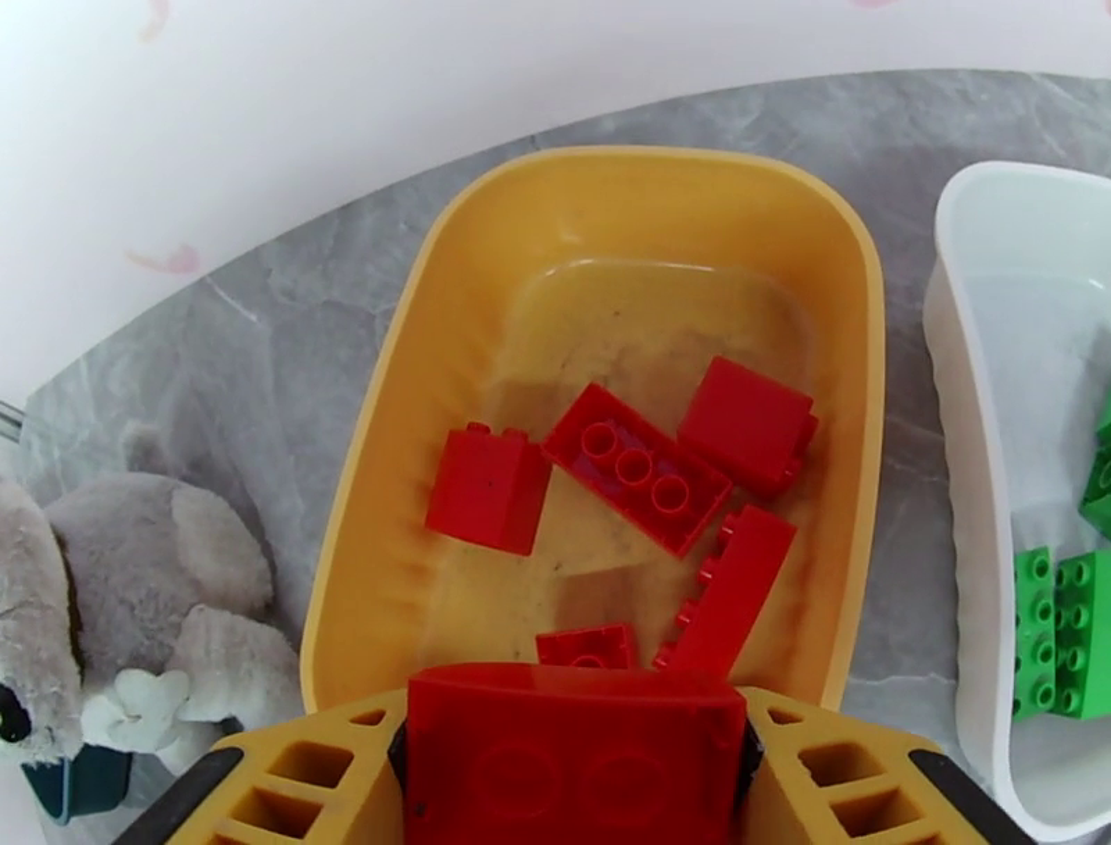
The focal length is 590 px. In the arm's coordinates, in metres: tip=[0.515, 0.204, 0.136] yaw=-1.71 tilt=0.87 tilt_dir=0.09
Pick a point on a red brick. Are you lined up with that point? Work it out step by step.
Red brick: pixel (577, 745)
Going straight down, the gripper lands at: (583, 717)
Offset right in the picture ~ 0.005 m
Offset up in the picture ~ 0.000 m
Picture right, in the arm's axes = (cos(yaw), sin(yaw)) = (cos(-1.71), sin(-1.71)) = (-0.139, -0.990)
Picture up, in the arm's axes = (-sin(yaw), cos(yaw)) = (0.990, -0.139)
Move = offset right * picture right + offset up * picture up = 0.005 * (-0.139, -0.990) + 0.000 * (0.990, -0.139) = (-0.001, -0.005) m
Goal = tip + move = (0.515, 0.204) + (-0.001, -0.005) = (0.514, 0.199) m
Length of the move = sqrt((-0.001)**2 + (-0.005)**2) = 0.005 m
Lined up (within 0.02 m)? 0.005 < 0.02, so yes
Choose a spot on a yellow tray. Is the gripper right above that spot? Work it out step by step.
Yellow tray: pixel (365, 487)
Going straight down, the gripper lands at: (583, 717)
Offset right in the picture ~ -0.091 m
Offset up in the picture ~ 0.063 m
Picture right, in the arm's axes = (cos(yaw), sin(yaw)) = (cos(-1.71), sin(-1.71)) = (-0.139, -0.990)
Picture up, in the arm's axes = (-sin(yaw), cos(yaw)) = (0.990, -0.139)
Move = offset right * picture right + offset up * picture up = -0.091 * (-0.139, -0.990) + 0.063 * (0.990, -0.139) = (0.075, 0.081) m
Goal = tip + move = (0.515, 0.204) + (0.075, 0.081) = (0.590, 0.285) m
Length of the move = sqrt(0.075**2 + 0.081**2) = 0.110 m
Lined up (within 0.02 m)? 0.110 >= 0.02, so no
